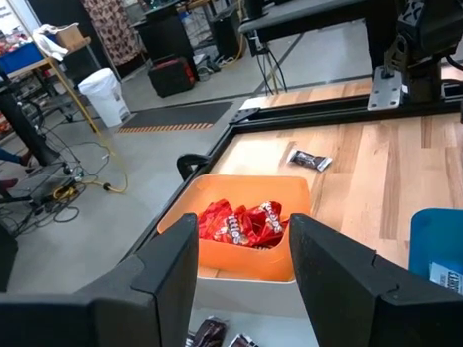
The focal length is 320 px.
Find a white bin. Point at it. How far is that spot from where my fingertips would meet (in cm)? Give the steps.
Where the fingertips would meet: at (245, 227), depth ≈ 11.0 cm
White bin: at (100, 88), depth ≈ 382.8 cm
Forward = object depth - fingertip depth = 382.8 - 11.0 = 371.8 cm
Right of the fingertips ≈ -137.6 cm
Down from the fingertips ≈ -99.7 cm
Total distance = √(forward² + right² + down²) = √(371.8² + (-137.6)² + (-99.7)²) = 408.8 cm
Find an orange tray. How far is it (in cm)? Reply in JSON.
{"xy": [246, 190], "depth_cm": 47.7}
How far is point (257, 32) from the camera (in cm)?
99.2
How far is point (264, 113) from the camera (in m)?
0.742
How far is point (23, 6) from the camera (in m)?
4.220
